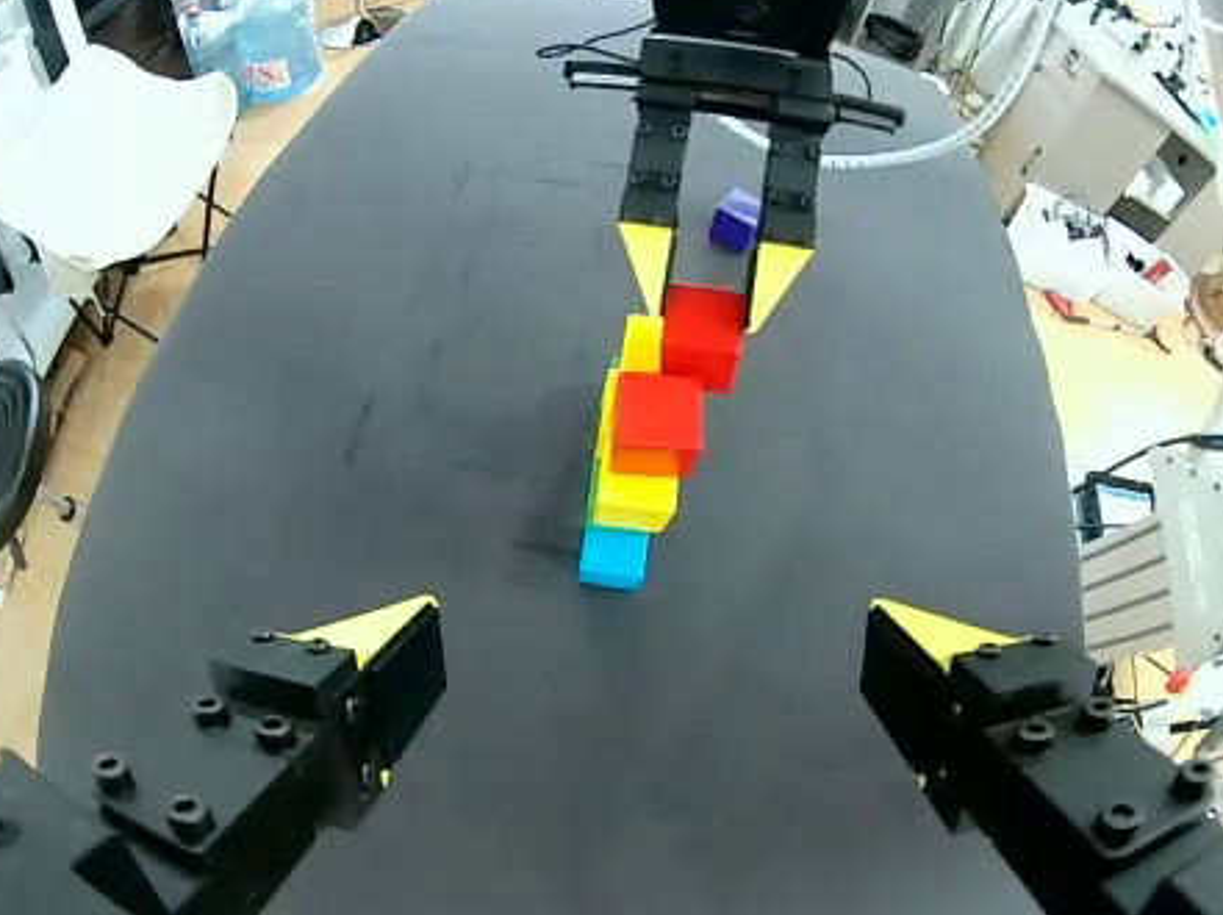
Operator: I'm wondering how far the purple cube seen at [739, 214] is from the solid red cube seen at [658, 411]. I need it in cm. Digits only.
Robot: 23.2
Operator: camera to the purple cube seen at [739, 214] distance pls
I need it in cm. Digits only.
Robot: 39.3
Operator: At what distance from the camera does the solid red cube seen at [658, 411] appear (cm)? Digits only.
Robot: 21.3
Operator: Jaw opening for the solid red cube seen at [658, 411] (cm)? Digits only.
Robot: 3.2
